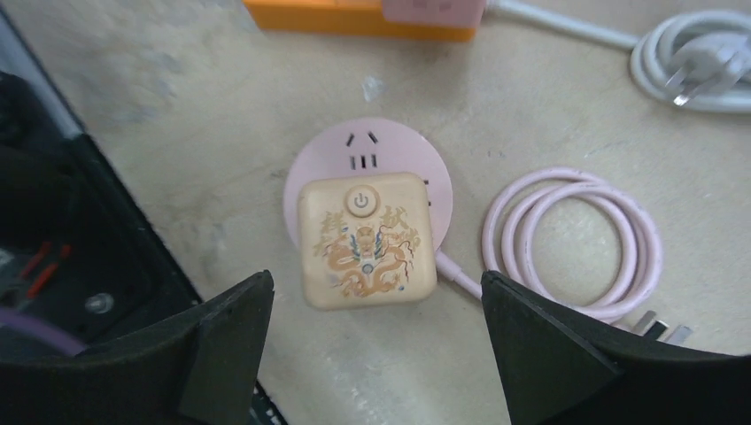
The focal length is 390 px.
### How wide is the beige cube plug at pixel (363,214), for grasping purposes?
55 mm

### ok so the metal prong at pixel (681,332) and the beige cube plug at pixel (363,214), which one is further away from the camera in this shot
The metal prong

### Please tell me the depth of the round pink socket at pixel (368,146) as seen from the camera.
229 mm

